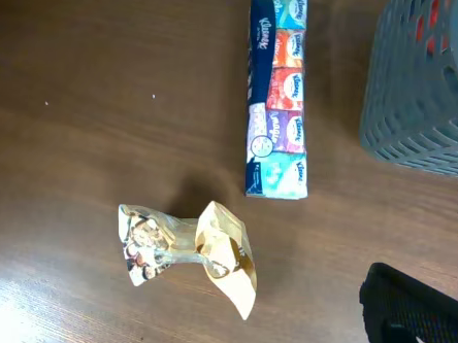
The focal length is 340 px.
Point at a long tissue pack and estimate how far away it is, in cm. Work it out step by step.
Pixel: (276, 158)
Edge pixels: (248, 96), (303, 96)
Size in the image = 303 - 248 = 55 px
Physical size ≈ 6.8 cm
Distance from the camera = focal length * physical size / size in the image = 340 * 6.8 / 55 = 42.0 cm
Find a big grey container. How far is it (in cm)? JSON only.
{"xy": [442, 125], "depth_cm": 25.5}
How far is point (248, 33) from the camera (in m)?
0.50
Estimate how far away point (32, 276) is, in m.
0.47
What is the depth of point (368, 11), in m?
0.48
